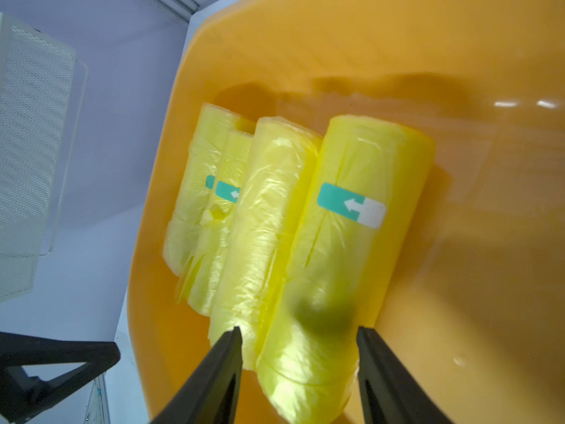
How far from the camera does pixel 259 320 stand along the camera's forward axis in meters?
0.129

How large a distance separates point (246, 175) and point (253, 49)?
0.293 feet

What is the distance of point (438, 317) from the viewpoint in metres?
0.109

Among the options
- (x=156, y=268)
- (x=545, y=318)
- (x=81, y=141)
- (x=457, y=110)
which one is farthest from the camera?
(x=81, y=141)

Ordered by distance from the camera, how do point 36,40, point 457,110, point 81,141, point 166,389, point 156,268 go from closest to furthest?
point 457,110
point 166,389
point 156,268
point 36,40
point 81,141

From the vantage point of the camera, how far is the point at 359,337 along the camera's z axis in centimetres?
9.0

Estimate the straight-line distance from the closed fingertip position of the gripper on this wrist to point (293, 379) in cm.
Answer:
2.0

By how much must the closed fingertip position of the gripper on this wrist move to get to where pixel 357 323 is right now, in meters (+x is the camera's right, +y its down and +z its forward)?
(0.026, -0.005, 0.005)

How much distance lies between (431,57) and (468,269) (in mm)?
89

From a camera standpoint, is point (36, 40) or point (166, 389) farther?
point (36, 40)

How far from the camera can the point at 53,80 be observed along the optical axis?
309 mm

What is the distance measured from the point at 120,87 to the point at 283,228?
0.495 meters

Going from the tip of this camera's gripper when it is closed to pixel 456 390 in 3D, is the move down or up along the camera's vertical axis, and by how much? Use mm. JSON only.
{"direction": "down", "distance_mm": 24}

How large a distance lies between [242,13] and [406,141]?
11.9 centimetres

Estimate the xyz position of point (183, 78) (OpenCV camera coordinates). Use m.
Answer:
(-0.084, -0.106, 0.206)

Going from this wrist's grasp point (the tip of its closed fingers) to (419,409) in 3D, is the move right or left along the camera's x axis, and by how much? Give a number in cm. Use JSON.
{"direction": "right", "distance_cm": 2.8}

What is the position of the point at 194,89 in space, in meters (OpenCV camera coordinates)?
(-0.076, -0.100, 0.211)

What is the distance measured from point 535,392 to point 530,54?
0.115 meters

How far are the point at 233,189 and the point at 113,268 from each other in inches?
20.68

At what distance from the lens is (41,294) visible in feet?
1.600

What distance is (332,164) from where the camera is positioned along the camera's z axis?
102mm

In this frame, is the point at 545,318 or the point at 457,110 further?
the point at 457,110

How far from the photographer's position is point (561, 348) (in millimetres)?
81

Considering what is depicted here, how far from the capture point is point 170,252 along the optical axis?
0.208 metres

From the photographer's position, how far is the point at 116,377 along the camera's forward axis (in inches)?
18.95

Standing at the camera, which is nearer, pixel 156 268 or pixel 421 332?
pixel 421 332

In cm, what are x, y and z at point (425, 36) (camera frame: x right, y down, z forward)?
(5.8, -6.6, 9.2)
